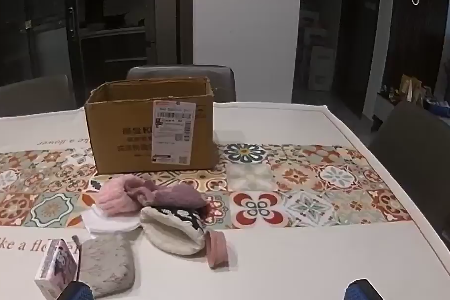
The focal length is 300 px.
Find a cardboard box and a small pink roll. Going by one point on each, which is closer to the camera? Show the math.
Cardboard box: at (130, 115), depth ≈ 50.7 cm
Small pink roll: at (215, 240), depth ≈ 38.9 cm
Depths: 38.9 < 50.7
Closer: small pink roll
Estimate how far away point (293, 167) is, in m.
0.61
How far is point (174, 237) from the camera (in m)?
0.41
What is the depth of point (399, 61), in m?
2.23
